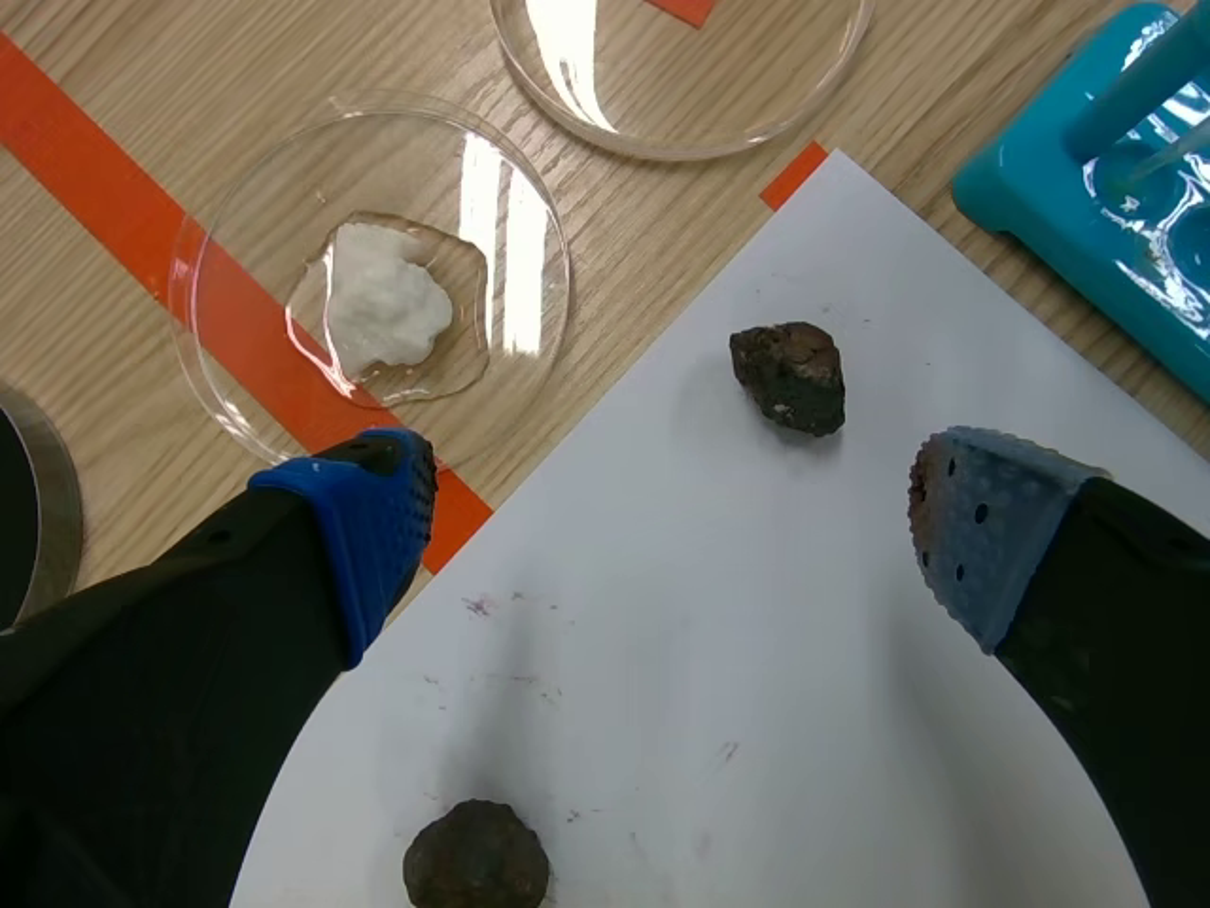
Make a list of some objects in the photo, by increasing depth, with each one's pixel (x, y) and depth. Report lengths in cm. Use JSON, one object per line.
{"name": "dark brown rock", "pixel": [479, 854], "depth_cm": 14.5}
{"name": "dark brown rock", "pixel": [791, 371], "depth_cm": 14.8}
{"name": "teal plastic rack", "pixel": [1065, 178], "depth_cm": 15.1}
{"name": "white cotton ball", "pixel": [384, 307], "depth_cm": 16.0}
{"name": "white paper sheet", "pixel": [704, 651], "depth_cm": 16.3}
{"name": "round metal container", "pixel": [42, 521], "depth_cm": 16.7}
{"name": "clear petri dish", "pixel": [252, 277], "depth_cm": 17.7}
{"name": "clear petri dish", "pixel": [670, 80], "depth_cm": 17.7}

